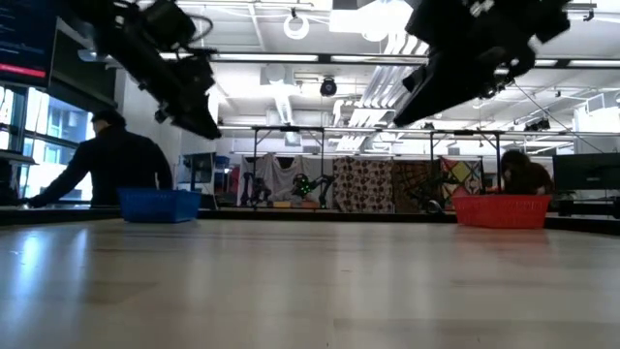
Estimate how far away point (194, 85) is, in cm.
46.1
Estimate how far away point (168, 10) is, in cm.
50.4
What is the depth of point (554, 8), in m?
0.335
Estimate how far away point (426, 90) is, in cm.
32.9
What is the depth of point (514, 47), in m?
0.255
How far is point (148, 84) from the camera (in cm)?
49.6
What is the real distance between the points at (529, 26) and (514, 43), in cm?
10.9
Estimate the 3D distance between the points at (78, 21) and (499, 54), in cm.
53.8
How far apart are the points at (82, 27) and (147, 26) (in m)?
0.086
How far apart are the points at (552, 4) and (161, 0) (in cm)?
54.1
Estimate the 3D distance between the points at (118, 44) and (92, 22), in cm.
3.8
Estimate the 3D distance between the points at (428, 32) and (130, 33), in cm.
42.0
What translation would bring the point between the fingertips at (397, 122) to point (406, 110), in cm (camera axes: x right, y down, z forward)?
0.7, -1.2, -0.7
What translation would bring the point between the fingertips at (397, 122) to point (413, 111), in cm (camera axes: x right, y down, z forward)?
1.4, -1.1, -0.8
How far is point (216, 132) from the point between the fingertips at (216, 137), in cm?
2.0
